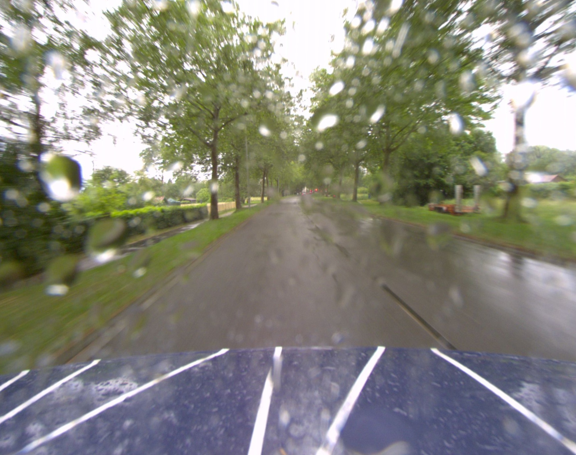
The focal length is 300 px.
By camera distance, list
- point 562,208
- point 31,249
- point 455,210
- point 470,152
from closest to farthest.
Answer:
point 31,249 < point 562,208 < point 455,210 < point 470,152

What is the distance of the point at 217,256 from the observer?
8.60 meters

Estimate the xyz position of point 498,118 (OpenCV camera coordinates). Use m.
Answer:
(16.04, -8.36, 23.04)

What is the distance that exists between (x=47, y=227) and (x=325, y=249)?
40.9 ft

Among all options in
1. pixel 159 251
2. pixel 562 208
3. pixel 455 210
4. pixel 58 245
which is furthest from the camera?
pixel 455 210

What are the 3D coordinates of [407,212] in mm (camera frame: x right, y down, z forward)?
(6611, -867, 17185)

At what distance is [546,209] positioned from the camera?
2074 centimetres

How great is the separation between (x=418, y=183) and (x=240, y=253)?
39.8 meters

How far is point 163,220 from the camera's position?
26.7 m

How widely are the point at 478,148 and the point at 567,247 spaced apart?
39.2 metres

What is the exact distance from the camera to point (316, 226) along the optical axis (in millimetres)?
14494

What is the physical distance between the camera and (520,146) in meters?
11.3

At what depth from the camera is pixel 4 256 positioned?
10.2m

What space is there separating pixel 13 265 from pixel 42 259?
2.79 ft

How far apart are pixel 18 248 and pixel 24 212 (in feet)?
4.95

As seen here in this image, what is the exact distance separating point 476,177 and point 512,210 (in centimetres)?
2717

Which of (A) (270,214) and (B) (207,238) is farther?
(A) (270,214)

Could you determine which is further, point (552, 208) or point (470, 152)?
point (470, 152)

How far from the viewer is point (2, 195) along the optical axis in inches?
395

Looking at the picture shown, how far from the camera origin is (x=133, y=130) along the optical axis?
14.8m

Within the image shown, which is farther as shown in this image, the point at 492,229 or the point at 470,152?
the point at 470,152

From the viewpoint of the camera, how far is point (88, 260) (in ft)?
49.1

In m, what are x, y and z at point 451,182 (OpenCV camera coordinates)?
(18.48, -5.26, 34.83)
